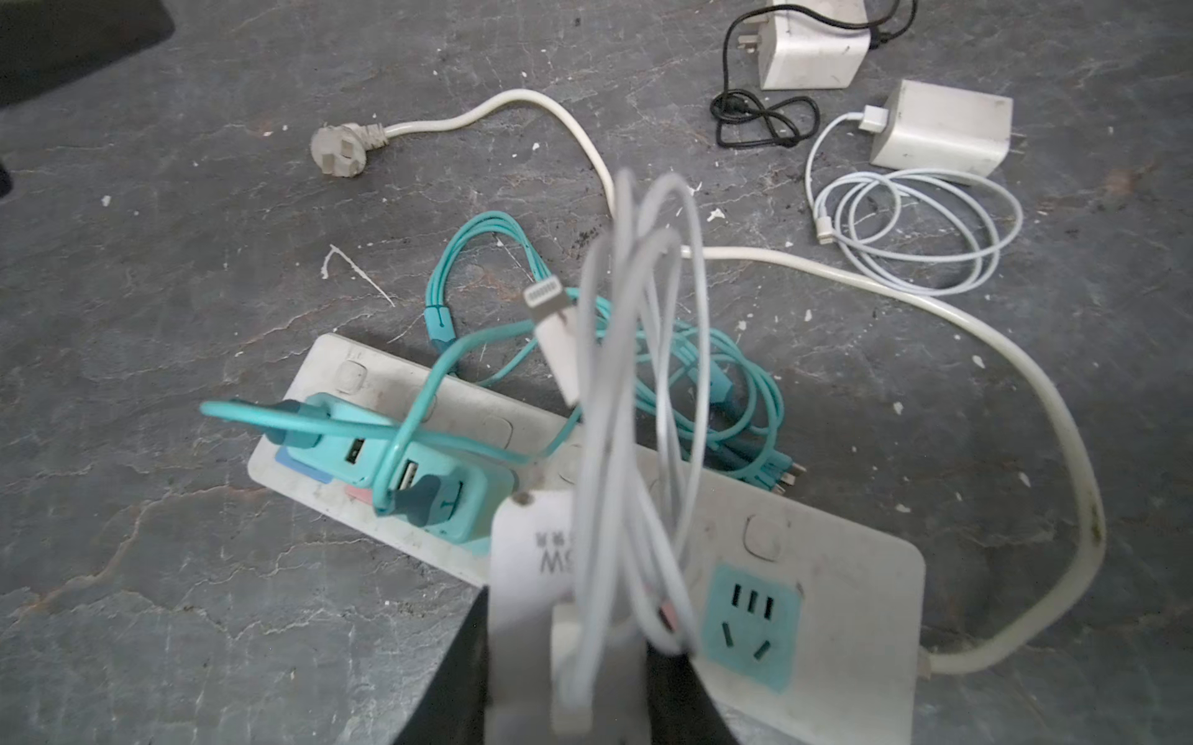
Which side of the image, left or right, is nearer to the white adapter at column 942, row 128?
a) right
b) left
Answer: a
Looking at this photo, which side of the white power strip at column 851, row 570 holds the plug at column 342, row 143, right or left?
a) right
b) left
Answer: b
What sign is the plug at column 342, row 143's horizontal offset from centre if leftward counts as positive, positive or negative?
a) negative
b) positive
Answer: b
For someone looking through this camera's viewfinder, is the white adapter at column 942, row 128 on their right or left?
a) left
b) right
Answer: b
